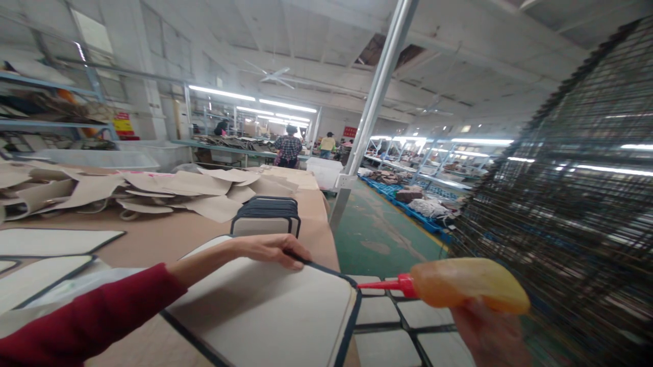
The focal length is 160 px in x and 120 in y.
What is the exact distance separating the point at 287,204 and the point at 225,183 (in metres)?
0.625

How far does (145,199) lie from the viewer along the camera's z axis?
0.757m

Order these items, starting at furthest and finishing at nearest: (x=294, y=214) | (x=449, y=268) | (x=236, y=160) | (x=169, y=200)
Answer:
(x=236, y=160), (x=169, y=200), (x=294, y=214), (x=449, y=268)

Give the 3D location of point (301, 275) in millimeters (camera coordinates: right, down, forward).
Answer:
(-38, 172, 230)

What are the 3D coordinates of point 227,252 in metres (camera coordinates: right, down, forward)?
(-0.132, 0.116, 0.211)

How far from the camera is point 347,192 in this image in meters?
0.774

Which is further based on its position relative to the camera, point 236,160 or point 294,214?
point 236,160

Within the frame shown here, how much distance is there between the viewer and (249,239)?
0.227 meters

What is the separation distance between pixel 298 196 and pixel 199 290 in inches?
41.56

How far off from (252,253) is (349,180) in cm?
56.9

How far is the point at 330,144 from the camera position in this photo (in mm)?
6064

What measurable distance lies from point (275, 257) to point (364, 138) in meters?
0.627

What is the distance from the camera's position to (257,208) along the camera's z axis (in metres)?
0.451

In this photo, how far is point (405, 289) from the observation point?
0.193 m

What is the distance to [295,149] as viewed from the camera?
294.9cm

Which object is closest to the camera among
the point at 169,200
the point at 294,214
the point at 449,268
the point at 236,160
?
the point at 449,268

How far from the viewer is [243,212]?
42.8 cm

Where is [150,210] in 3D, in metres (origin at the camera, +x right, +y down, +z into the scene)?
(-0.792, 0.144, 0.714)

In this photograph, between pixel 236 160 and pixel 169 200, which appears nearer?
pixel 169 200

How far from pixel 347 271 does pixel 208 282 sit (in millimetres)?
1424

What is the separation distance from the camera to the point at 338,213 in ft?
2.708

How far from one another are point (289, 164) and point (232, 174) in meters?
2.226
